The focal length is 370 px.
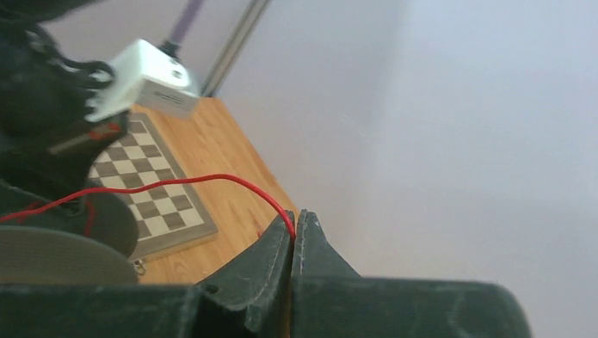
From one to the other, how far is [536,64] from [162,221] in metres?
0.621

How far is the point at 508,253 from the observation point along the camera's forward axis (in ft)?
1.937

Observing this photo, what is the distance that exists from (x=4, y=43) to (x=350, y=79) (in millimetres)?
594

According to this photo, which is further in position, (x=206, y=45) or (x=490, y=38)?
(x=206, y=45)

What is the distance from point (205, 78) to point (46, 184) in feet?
2.251

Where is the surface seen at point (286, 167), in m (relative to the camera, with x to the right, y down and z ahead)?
(-0.029, -0.004, 0.854)

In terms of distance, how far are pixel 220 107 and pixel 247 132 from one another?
0.321ft

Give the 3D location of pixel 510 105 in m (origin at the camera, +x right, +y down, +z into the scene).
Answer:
(0.334, -0.100, 0.573)

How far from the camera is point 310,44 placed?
786mm

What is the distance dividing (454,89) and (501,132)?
4.14 inches

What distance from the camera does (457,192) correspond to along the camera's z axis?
631 mm

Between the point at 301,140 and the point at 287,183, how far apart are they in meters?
0.108

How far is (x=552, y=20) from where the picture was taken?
0.531 metres

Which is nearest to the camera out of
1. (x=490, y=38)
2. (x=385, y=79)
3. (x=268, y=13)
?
(x=490, y=38)

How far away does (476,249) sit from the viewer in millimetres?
619

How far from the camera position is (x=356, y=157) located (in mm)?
742

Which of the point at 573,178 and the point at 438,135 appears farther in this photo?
the point at 438,135

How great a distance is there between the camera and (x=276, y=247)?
0.102 meters

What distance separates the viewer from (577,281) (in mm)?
536

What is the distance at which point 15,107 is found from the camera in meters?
0.236

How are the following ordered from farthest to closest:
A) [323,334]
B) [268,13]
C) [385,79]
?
[268,13], [385,79], [323,334]

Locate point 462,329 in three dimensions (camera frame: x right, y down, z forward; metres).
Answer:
(0.014, 0.014, 0.031)
